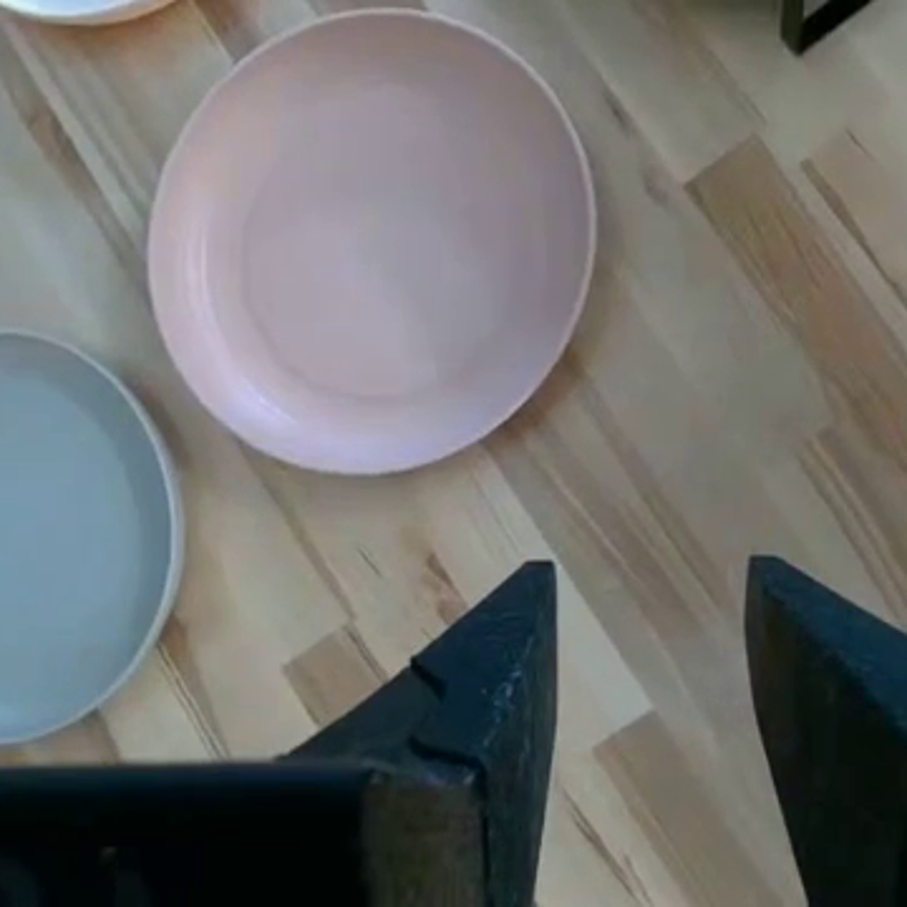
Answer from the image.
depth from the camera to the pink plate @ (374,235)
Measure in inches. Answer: About 14 in from the camera.
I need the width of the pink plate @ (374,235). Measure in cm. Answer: I'd put it at 20 cm.
